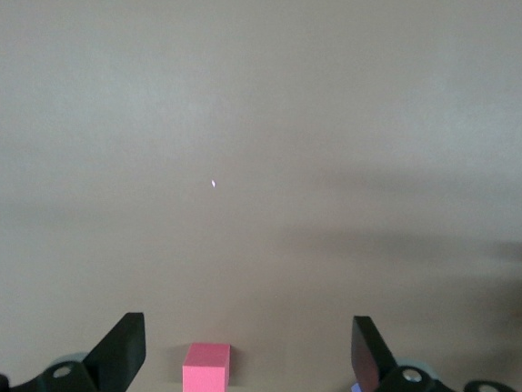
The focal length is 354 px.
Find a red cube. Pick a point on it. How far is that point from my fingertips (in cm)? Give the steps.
Where the fingertips would meet: pixel (248, 333), depth ≈ 16.4 cm
Red cube: pixel (206, 370), depth ≈ 49.6 cm
Forward = object depth − fingertip depth = 49.6 − 16.4 = 33.2 cm
Right of the fingertips ≈ -8.2 cm
Down from the fingertips ≈ 18.0 cm
Total distance = √(forward² + right² + down²) = √(33.2² + (-8.2)² + 18.0²) = 38.6 cm
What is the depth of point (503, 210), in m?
0.52
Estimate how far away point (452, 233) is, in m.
0.53
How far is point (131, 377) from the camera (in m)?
0.14
